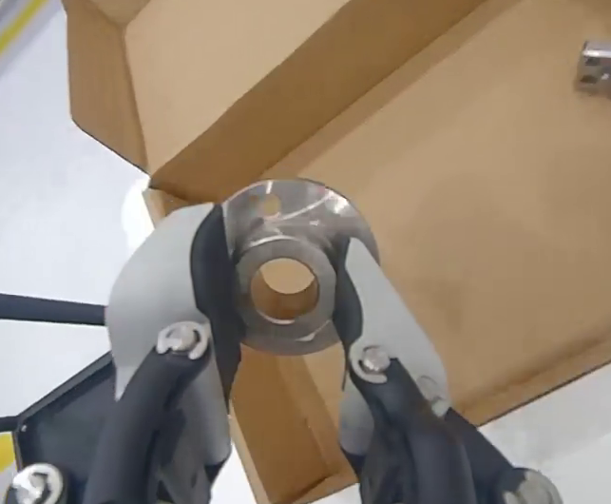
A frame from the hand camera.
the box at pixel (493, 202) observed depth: 0.26 m
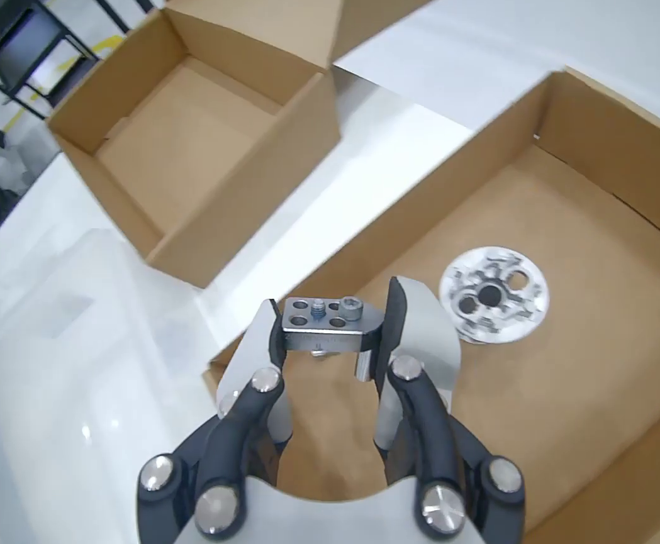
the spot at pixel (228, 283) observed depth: 0.29 m
